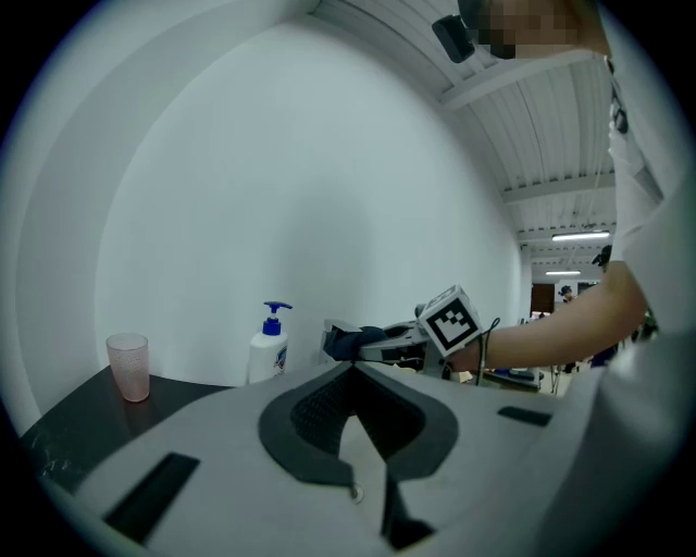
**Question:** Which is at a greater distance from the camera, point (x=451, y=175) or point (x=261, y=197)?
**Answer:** point (x=451, y=175)

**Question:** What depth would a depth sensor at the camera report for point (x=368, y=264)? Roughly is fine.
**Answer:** roughly 0.46 m

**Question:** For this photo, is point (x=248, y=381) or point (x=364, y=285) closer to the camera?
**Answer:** point (x=248, y=381)

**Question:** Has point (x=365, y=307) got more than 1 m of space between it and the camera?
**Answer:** no

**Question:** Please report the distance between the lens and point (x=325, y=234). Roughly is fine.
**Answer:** roughly 0.40 m

